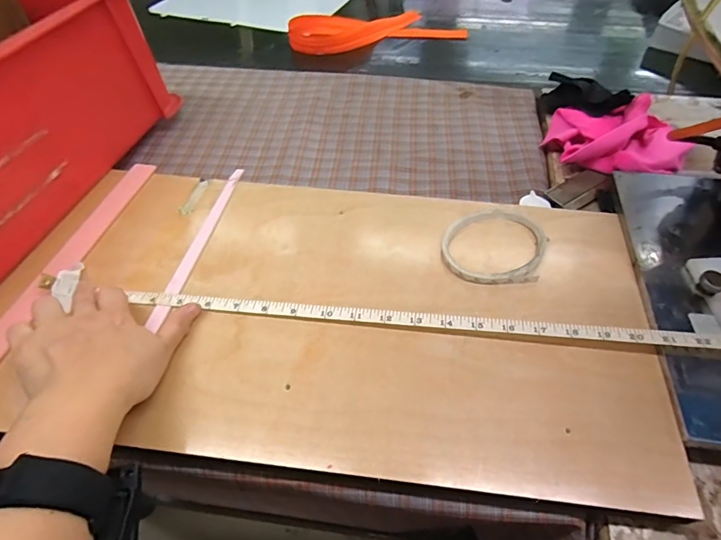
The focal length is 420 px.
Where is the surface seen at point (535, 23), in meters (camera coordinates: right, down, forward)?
(0.355, -0.495, 0.845)

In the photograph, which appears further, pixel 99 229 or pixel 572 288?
pixel 99 229

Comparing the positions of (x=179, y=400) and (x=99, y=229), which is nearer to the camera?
(x=179, y=400)

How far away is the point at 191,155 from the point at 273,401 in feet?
1.25

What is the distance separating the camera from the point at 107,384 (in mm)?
276

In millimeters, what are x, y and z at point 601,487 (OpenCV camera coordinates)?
(161, 146, 264)

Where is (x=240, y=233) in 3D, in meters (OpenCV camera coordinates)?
(-0.118, -0.035, 0.441)

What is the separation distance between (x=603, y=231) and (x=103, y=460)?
44.6 centimetres

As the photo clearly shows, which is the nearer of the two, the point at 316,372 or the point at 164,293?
the point at 316,372

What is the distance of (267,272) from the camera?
1.329 ft

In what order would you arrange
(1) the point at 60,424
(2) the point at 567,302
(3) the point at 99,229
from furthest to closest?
1. (3) the point at 99,229
2. (2) the point at 567,302
3. (1) the point at 60,424

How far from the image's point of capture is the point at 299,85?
0.67 meters

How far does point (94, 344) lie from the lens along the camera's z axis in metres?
0.31

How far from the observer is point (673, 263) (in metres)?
0.37

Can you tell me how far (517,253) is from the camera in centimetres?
39.6

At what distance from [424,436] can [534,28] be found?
860mm

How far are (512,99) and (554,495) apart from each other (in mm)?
542

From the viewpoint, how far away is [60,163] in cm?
46.6

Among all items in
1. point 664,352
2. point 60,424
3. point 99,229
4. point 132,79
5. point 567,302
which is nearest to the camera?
point 60,424

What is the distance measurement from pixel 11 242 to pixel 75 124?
138 millimetres

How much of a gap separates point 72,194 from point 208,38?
24.26 inches

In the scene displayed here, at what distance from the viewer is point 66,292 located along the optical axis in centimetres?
39.7

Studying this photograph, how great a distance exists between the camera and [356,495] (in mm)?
298
